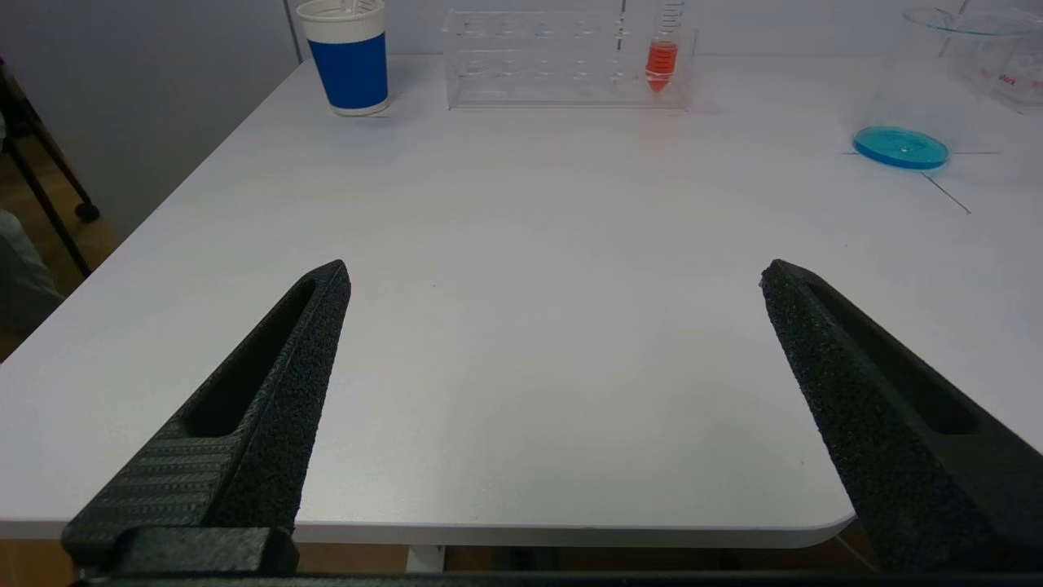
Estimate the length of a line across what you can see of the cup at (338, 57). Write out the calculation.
Physical span ≈ 6.5 cm
Edges: (313, 59), (385, 55)
Apparent span = √((385 - 313)² + (59 - 55)²) = 72 px
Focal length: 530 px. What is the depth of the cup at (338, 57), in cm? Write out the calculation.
Distance from the camera = focal length × physical span / apparent span = 530 × 6.5 / 72 = 47.8 cm
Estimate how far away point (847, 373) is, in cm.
8.8
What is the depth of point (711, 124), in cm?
49.6
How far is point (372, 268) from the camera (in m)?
0.335
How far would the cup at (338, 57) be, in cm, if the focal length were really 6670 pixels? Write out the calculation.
Distance from the camera = focal length × physical span / apparent span = 6670 × 6.5 / 72 = 602.2 cm
